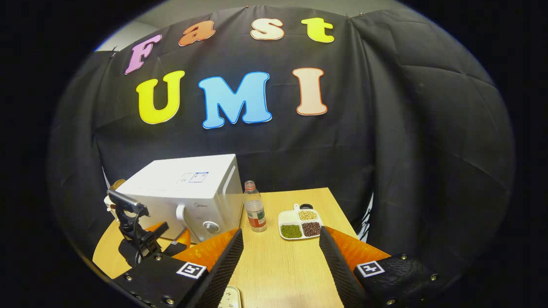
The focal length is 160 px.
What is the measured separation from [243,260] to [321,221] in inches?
11.76

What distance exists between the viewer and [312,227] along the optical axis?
1.502 ft

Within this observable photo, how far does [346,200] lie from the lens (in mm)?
854

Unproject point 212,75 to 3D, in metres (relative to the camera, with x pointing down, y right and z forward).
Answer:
(-0.455, -0.310, 0.659)

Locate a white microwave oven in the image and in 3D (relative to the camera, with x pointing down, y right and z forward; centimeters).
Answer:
(189, 194), at (10.2, -19.9, 32.0)

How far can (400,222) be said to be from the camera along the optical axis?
0.539m

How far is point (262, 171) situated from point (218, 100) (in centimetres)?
46.1

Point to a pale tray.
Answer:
(228, 303)

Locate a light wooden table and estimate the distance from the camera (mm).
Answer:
(285,274), 299 mm

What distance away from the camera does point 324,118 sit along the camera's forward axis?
2.451 ft

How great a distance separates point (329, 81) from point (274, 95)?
0.999 ft

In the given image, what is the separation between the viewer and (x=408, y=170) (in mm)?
534

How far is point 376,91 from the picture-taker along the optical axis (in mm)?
634

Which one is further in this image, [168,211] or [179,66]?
[179,66]

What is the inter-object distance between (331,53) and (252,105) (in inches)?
22.40

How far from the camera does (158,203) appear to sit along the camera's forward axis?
0.313m

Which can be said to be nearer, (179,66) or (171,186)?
(171,186)

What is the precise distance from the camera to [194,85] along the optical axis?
660 millimetres

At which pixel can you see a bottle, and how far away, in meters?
(255,213), 0.445 meters

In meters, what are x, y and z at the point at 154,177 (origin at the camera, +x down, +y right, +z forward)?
(0.077, -0.389, 0.399)

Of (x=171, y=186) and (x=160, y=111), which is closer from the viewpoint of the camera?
(x=171, y=186)
